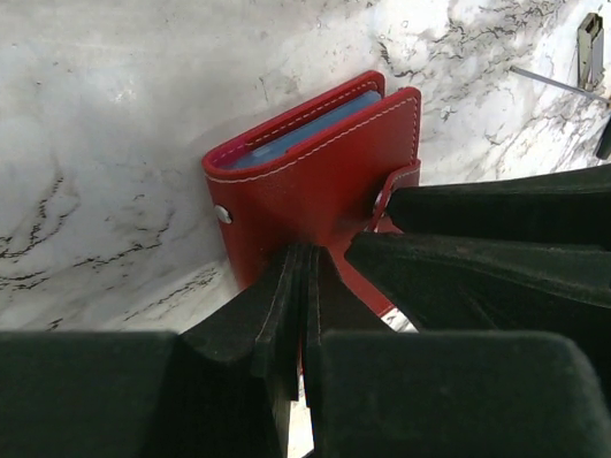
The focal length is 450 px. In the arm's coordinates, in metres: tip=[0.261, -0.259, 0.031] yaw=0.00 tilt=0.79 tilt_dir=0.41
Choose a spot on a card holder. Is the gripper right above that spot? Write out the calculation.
Card holder: pixel (314, 193)
Going straight down, the gripper lands at: (270, 230)
Offset right in the picture ~ 0.004 m
Offset up in the picture ~ 0.023 m
Picture right, in the arm's axes = (cos(yaw), sin(yaw)) = (cos(0.00), sin(0.00)) = (1.000, 0.000)
Picture up, in the arm's axes = (-sin(yaw), cos(yaw)) = (0.000, 1.000)
Move = offset right * picture right + offset up * picture up = 0.004 * (1.000, 0.000) + 0.023 * (0.000, 1.000) = (0.004, 0.023) m
New position = tip + move = (0.261, -0.259) + (0.004, 0.023) = (0.265, -0.236) m
Length of the move = sqrt(0.004**2 + 0.023**2) = 0.023 m
Lined up (within 0.02 m)? 0.023 >= 0.02, so no
